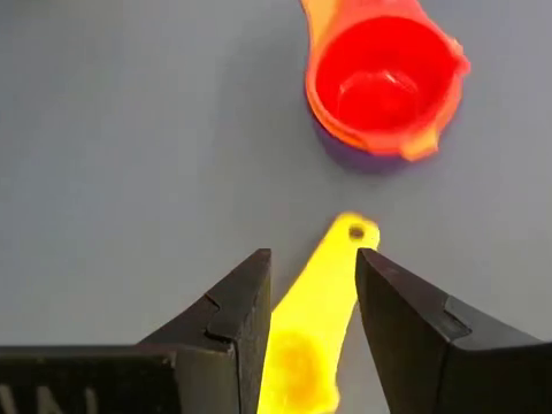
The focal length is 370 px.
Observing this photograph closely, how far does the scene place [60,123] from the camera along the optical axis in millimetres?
287

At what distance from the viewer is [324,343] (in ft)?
0.652

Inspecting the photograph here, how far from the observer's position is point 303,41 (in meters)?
0.264

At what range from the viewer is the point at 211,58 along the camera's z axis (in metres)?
0.275

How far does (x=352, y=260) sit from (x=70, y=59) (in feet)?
0.883

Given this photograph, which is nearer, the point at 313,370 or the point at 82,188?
the point at 313,370

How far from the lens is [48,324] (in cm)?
25.0

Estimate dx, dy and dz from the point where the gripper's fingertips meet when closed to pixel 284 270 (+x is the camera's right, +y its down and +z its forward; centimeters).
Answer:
(-0.9, 2.0, 11.9)

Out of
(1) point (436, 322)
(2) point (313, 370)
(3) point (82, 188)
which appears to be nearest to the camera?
(1) point (436, 322)

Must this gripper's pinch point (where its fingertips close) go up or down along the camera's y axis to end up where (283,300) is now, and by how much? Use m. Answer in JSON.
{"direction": "down", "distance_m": 0.033}

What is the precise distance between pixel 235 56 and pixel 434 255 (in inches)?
7.55

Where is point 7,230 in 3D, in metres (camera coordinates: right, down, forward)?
(-0.193, 0.017, 0.273)

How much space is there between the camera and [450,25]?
245 millimetres

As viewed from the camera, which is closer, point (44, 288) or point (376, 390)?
point (376, 390)

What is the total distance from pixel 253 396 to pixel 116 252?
0.662ft

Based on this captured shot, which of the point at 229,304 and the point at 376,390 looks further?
the point at 376,390

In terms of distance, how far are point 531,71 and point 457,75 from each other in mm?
85

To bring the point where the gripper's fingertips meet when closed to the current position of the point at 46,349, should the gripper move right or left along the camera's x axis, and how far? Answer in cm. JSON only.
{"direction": "left", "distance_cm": 3.6}

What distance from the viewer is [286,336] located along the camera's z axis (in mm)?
201

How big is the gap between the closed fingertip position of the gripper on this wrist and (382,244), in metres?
0.122

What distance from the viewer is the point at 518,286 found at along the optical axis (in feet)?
0.658

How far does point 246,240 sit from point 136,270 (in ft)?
0.250

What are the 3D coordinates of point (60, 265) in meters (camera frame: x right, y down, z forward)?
(-0.147, 0.040, 0.259)

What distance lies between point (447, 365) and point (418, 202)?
17.5cm

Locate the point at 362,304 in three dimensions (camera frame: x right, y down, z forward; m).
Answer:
(0.023, 0.026, 0.098)

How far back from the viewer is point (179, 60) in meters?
0.280

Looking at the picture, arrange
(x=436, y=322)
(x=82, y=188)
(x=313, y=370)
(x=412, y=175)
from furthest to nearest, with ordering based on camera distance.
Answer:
1. (x=82, y=188)
2. (x=412, y=175)
3. (x=313, y=370)
4. (x=436, y=322)
